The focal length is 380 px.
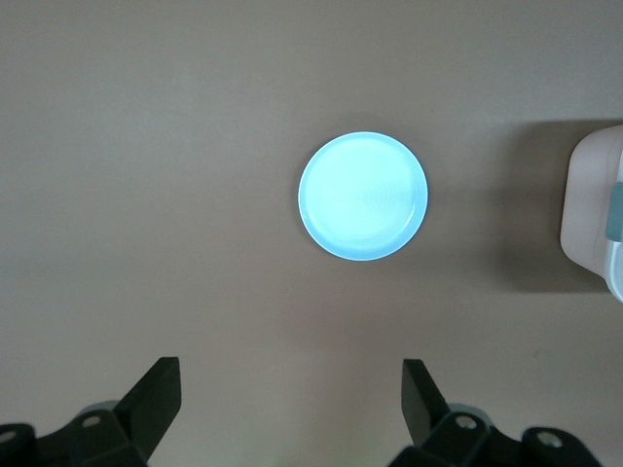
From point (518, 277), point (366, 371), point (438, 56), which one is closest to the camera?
point (438, 56)

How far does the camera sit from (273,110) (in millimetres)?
541

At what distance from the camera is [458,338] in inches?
23.86

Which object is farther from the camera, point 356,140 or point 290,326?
point 290,326

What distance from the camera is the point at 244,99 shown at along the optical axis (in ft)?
1.769

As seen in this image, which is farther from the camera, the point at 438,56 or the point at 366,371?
the point at 366,371

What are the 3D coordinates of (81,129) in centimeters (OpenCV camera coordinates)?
(-34.5, -16.0, 55.4)

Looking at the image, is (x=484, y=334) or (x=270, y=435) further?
(x=270, y=435)

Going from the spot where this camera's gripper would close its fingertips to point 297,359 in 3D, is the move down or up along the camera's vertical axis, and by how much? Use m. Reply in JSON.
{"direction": "down", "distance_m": 0.139}

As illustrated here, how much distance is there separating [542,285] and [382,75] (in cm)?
40.3

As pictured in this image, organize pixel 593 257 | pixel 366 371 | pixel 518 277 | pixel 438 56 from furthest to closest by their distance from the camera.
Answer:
pixel 366 371 → pixel 518 277 → pixel 438 56 → pixel 593 257

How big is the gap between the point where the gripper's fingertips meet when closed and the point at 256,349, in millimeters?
479

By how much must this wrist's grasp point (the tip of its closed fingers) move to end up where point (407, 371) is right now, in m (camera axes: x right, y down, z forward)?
(0.046, -0.011, -0.019)

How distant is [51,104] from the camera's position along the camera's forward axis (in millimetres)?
548

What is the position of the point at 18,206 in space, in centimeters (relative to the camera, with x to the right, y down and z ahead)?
(-46.0, -4.8, 58.0)

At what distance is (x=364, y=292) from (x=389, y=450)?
11.68 inches

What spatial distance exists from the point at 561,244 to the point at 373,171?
309 mm

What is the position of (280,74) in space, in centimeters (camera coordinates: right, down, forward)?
(-4.8, -23.1, 53.1)

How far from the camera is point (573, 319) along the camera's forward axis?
594 millimetres

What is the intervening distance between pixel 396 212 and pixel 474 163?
13.3 cm

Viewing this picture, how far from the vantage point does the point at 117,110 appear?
21.52 inches

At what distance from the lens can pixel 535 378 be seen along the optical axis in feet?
2.026

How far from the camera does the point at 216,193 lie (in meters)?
0.568

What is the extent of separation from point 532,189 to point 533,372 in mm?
301

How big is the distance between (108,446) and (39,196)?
0.618m

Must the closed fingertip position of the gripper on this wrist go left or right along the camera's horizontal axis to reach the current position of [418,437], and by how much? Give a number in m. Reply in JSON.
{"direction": "right", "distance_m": 0.046}

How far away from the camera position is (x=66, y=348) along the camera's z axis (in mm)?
628
